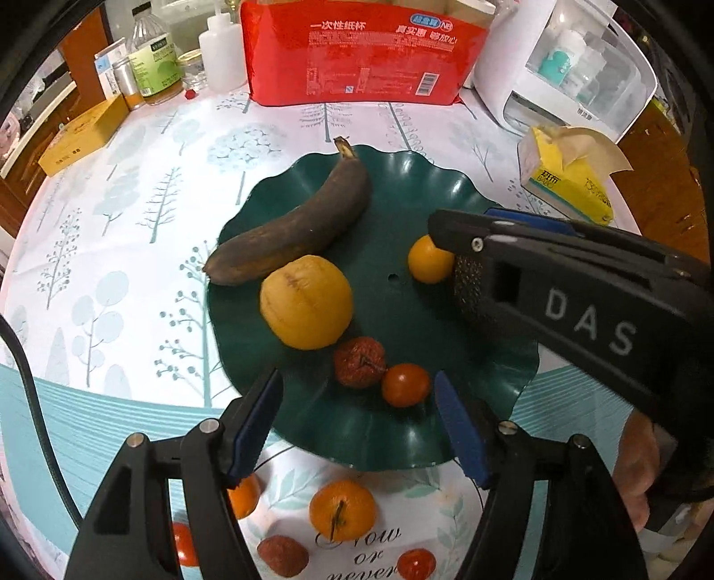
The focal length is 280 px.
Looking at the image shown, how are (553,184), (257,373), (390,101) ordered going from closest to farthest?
(257,373)
(553,184)
(390,101)

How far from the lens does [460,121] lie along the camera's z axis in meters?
0.289

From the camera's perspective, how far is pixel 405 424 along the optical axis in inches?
6.06

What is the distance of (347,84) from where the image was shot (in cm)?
24.4

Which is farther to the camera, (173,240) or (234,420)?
(173,240)

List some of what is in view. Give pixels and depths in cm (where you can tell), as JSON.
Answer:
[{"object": "small red tomato", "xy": [405, 385], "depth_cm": 14.5}, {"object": "yellow box", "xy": [80, 134]}, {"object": "wrinkled red lychee", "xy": [359, 362], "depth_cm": 14.5}, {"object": "white case", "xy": [571, 76]}, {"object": "dark green scalloped plate", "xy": [487, 379], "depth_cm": 16.9}, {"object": "yellow-orange citrus", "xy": [306, 308], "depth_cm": 12.8}]

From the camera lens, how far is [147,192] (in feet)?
0.657

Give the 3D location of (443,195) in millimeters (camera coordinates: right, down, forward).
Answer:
(74, -90, 212)

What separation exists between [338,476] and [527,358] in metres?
0.152

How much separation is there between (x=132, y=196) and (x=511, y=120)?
0.494m

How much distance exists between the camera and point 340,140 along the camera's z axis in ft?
0.641

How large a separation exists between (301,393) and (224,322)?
6.2cm

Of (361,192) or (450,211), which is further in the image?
(361,192)

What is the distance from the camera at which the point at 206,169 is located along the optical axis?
21.5 cm

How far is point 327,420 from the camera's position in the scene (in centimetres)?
14.7

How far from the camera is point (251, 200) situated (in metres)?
0.176

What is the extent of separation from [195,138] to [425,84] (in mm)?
283

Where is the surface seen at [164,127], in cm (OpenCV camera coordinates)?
(-24.8, -22.8, 23.7)
